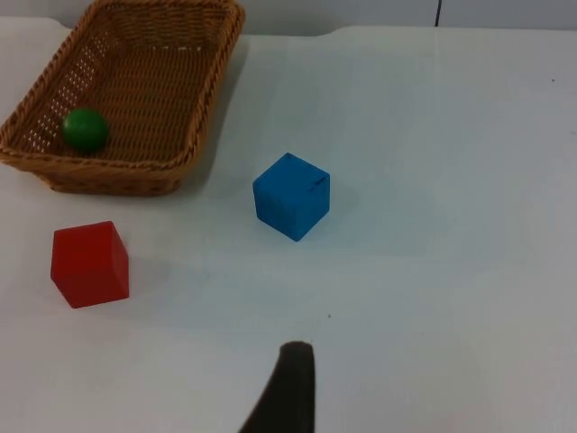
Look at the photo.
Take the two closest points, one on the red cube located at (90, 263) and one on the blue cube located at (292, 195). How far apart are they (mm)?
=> 117
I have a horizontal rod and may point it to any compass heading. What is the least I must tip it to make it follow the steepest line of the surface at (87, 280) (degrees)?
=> 85
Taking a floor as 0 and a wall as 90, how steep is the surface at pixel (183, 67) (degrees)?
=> 1
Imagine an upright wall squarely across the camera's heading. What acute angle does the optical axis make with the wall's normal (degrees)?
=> 48
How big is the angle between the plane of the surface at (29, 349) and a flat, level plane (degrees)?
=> 0
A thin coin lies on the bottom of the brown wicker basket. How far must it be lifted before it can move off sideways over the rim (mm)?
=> 54
